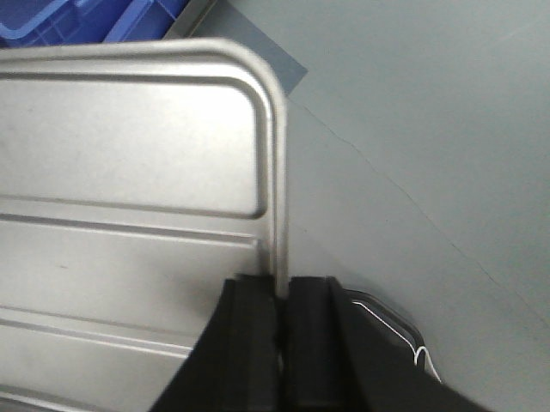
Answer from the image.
> Is pixel [165, 129] nearer to the camera than pixel [140, 364], or the other way round?
pixel [165, 129]
> By what amount is pixel [35, 262] deeper than pixel [270, 132] in centimetres? Number only.
2.3
> More than 17 cm between the camera and pixel [41, 161]?
no
> How far away from the viewer does pixel [62, 198] sit in centimetres? Number only.
11.7
> In three-dimensional space, how far apart are pixel [35, 262] and pixel [41, 161] in centimetres? Number only.
3.8
> What's the z-distance of pixel [177, 288] from the camera in centimetres? Number only.
12.2
